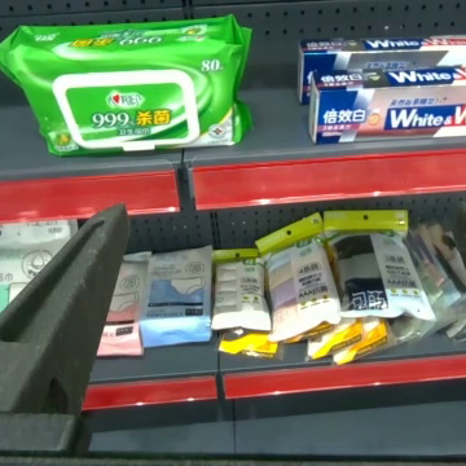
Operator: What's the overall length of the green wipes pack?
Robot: 18.2 cm.
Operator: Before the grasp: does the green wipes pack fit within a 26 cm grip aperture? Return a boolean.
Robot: True
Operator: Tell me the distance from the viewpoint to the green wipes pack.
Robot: 35.2 cm.
